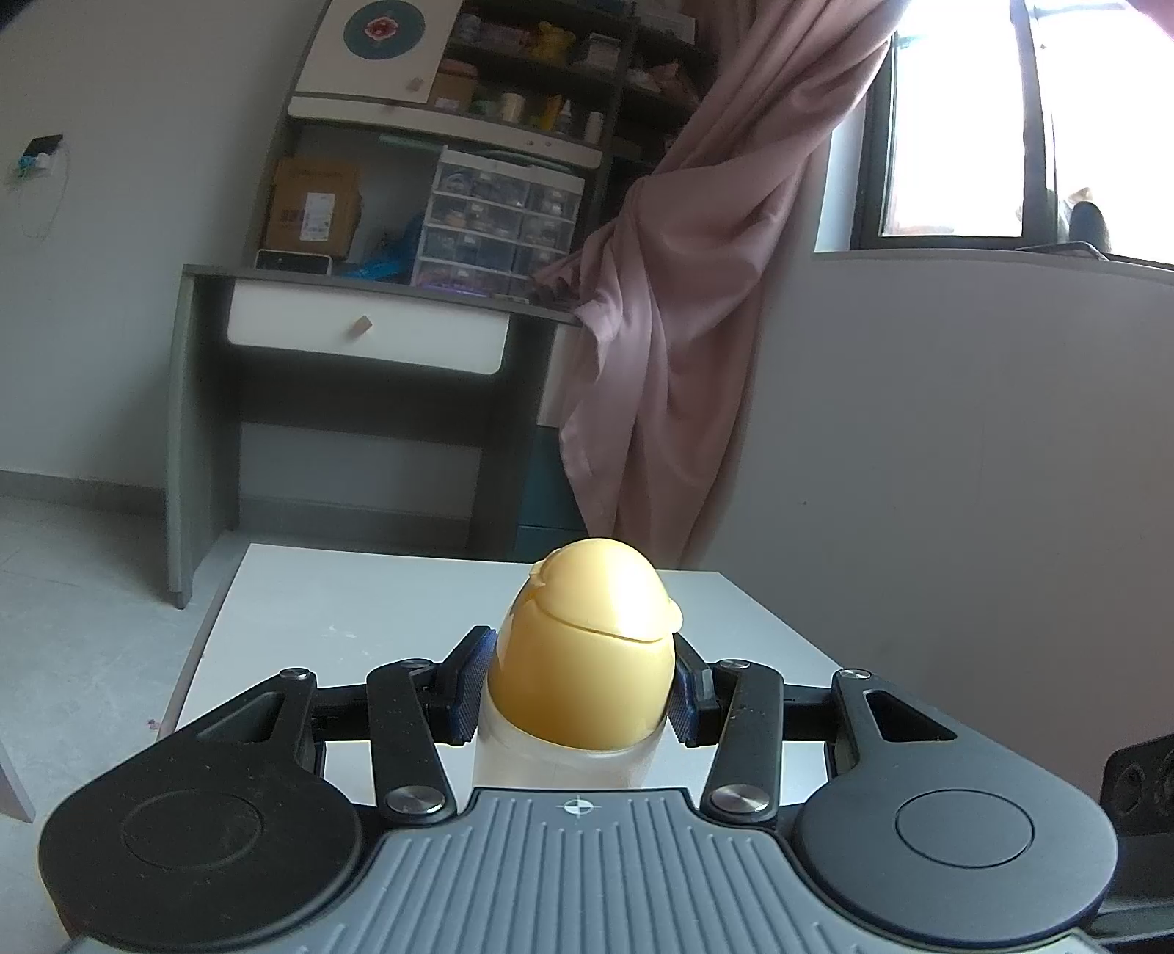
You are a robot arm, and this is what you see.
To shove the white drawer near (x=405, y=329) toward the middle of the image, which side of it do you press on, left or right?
left
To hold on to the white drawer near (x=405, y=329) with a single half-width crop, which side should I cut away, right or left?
right
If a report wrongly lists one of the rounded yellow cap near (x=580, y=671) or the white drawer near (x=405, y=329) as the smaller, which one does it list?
the white drawer
